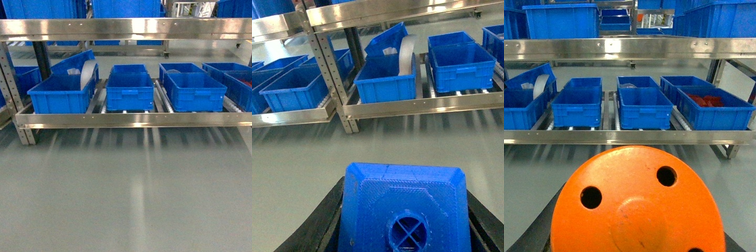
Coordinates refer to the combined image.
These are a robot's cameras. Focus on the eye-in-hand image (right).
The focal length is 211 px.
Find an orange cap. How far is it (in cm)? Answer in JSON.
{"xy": [638, 202], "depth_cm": 7.2}
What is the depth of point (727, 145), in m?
1.67
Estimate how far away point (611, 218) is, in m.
0.07
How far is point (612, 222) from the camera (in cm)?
7.0
